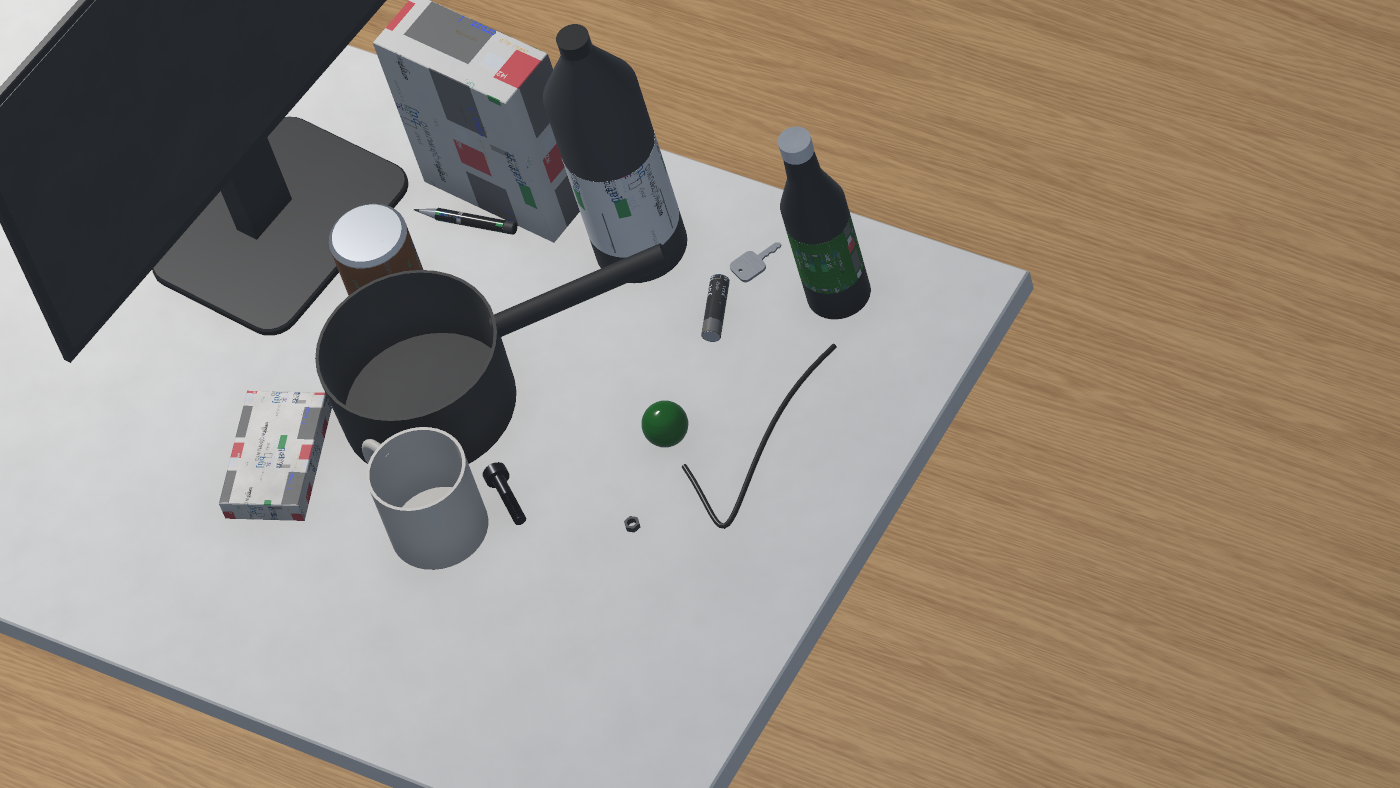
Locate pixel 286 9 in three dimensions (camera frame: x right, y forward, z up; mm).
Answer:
(-383, 5600, 356)

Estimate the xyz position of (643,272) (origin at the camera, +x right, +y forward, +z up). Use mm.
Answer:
(-51, 5489, 110)

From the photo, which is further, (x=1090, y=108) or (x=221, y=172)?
(x=1090, y=108)

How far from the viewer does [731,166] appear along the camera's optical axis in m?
6.503

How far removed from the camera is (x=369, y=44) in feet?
21.992

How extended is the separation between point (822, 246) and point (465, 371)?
37.1 centimetres

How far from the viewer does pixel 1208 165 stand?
6.380 meters

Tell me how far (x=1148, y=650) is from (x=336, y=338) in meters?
0.963

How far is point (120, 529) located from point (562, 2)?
1300 millimetres

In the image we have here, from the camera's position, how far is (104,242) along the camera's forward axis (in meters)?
5.512

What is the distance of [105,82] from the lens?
5.414 meters

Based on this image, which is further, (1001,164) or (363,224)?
(1001,164)

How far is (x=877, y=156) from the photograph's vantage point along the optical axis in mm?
6472

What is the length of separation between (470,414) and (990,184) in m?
1.089

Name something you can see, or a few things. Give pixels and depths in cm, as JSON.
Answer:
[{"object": "pot", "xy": [439, 352], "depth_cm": 561.8}]

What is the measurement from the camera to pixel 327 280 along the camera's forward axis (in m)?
5.689

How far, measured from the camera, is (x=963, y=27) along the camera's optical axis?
6554 millimetres
